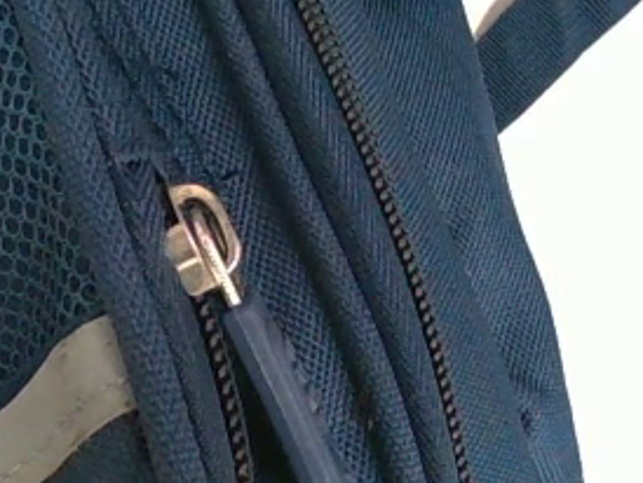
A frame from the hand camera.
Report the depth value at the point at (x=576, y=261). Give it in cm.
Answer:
27 cm
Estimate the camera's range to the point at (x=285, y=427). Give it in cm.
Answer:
9 cm
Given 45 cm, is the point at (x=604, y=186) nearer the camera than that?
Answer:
yes
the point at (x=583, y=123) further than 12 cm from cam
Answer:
yes
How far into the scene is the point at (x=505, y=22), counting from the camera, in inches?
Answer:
11 in
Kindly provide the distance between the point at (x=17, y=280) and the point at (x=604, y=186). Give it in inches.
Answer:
8 in
